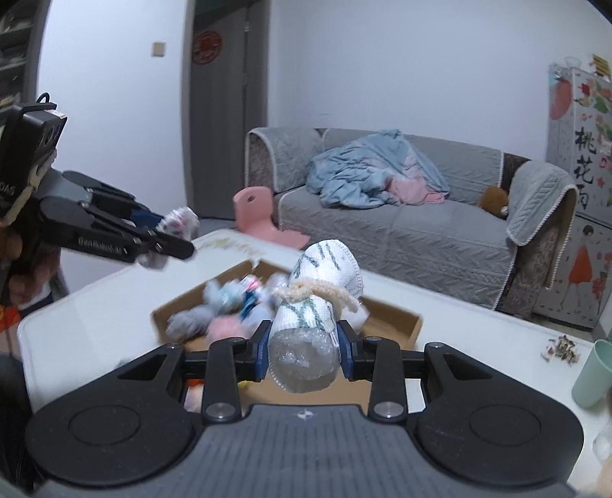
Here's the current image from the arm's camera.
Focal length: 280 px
Estimate the camera's range to the table at column 95, row 317. Tell me briefly.
It's roughly 410 millimeters from the lens.
Estimate the camera's range to the grey sofa at column 414, row 225. Tell me briefly.
It's roughly 1152 millimeters from the lens.
Estimate the camera's range to the point at column 152, row 235. Tell me briefly.
It's roughly 178 millimeters from the lens.
Estimate the camera's range to the point at column 285, row 327. Tell me briefly.
It's roughly 119 millimeters from the lens.
Estimate the camera's range to the point at column 477, row 351. Tell me briefly.
It's roughly 361 millimeters from the lens.
Estimate the camera's range to the point at column 202, row 112. Tell me briefly.
It's roughly 2029 millimeters from the lens.
Which has the larger distance to the camera, the point at column 251, row 188 or the point at column 389, row 121? Tell me briefly.
The point at column 389, row 121, I'd say.
